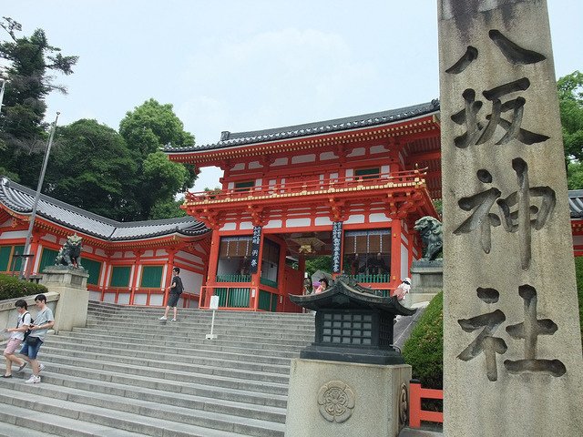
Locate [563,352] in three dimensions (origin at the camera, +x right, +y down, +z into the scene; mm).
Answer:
(1944, 961, 3068)

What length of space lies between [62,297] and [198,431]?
8.63 m

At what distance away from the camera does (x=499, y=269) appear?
3.38 metres

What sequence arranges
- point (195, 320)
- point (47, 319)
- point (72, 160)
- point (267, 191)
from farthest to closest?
point (72, 160)
point (267, 191)
point (195, 320)
point (47, 319)

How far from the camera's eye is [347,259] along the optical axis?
57.5 ft

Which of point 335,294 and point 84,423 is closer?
point 335,294

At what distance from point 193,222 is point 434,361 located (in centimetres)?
1902

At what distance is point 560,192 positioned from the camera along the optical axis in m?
3.35

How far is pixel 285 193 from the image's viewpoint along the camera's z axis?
1744cm

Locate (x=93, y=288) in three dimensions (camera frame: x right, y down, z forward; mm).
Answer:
(-9899, 3482, 21438)

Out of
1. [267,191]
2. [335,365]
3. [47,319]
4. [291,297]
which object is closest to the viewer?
[335,365]

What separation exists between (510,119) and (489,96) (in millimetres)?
288

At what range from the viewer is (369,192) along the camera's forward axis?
51.6 ft

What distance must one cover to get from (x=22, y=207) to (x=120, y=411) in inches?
601

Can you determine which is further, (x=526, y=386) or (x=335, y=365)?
(x=335, y=365)

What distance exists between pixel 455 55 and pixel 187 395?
631cm

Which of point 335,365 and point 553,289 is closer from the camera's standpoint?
point 553,289

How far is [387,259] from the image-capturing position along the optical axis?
16656mm

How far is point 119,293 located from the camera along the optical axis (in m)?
21.5

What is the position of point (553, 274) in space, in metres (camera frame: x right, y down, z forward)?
(1.96, 0.42, 3.21)

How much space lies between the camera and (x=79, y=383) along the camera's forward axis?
299 inches

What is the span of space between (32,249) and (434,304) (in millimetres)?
18313

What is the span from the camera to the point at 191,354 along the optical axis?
9688 millimetres
